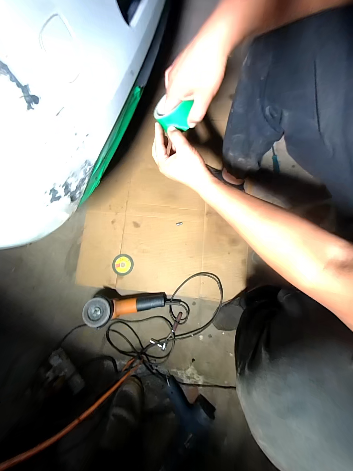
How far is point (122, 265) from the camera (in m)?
0.728
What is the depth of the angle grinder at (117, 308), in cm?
65.6
